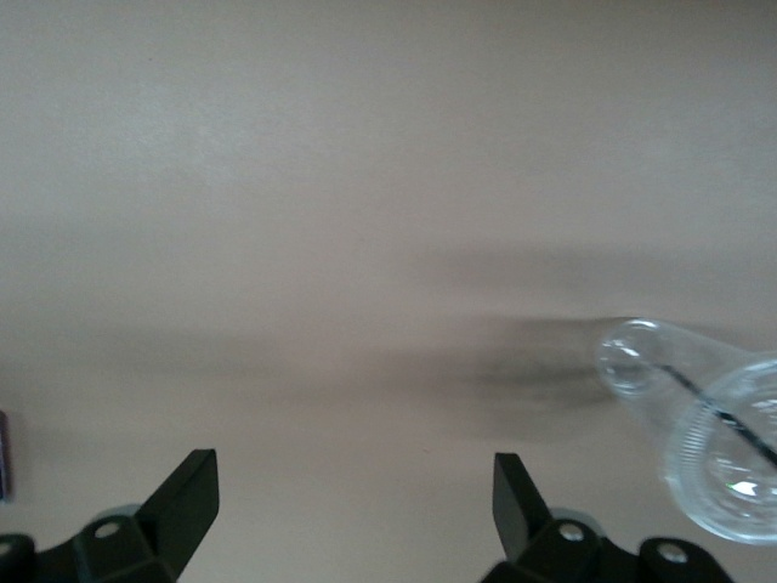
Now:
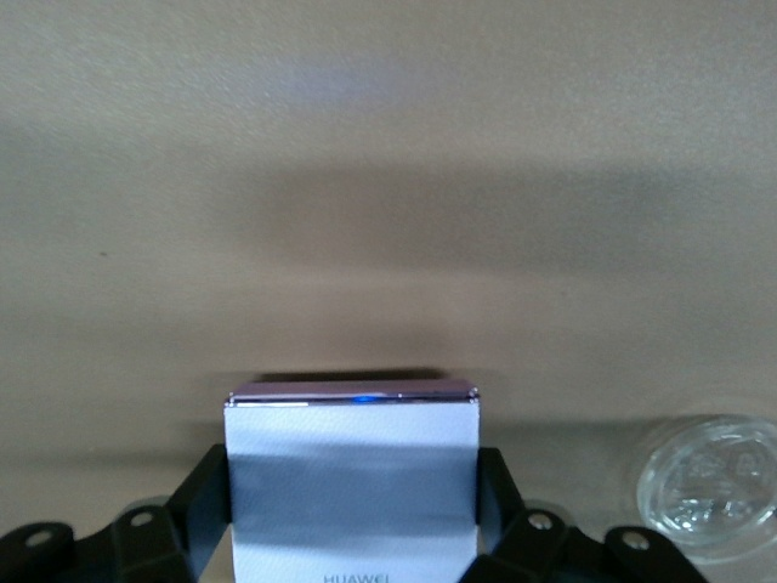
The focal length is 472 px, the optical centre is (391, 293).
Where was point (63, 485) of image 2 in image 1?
[330, 342]
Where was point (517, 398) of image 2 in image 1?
[533, 304]
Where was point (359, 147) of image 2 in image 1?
[466, 195]
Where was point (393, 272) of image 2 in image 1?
[479, 246]
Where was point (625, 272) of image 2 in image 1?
[579, 246]
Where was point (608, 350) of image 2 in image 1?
[574, 282]
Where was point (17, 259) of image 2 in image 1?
[329, 240]
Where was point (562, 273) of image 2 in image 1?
[551, 246]
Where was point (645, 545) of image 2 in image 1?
on the gripper
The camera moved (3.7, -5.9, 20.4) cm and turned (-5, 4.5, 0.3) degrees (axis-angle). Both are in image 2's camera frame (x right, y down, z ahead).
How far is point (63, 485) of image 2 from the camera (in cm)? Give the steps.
In image 1: (330, 342)
Lens distortion: small
Without the rotation = (330, 342) rotated by (5, -4.5, -0.3) degrees = (292, 301)
Parallax in x = 292 - 63 = 229 px
Pixels from centre = 292 - 391 = -99 px
Depth = (focal length * move right - pixels from centre * move ahead) / parallax = (472 * 3.7 - (-99) * 20.4) / 229 = (1746.4 - (-2019.6)) / 229 = 3766 / 229 = 16.4 cm
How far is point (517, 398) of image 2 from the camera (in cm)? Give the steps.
In image 1: (533, 304)
Lens distortion: small
Without the rotation = (533, 304) rotated by (5, -4.5, -0.3) degrees = (494, 262)
Parallax in y = 262 - 398 = -136 px
Pixels from centre = 262 - 293 = -31 px
Depth = (focal length * move down - pixels from centre * move ahead) / parallax = (472 * (-5.9) - (-31) * 20.4) / (-136) = (-2784.8 - (-632.4)) / (-136) = -2152.4 / (-136) = 15.8 cm
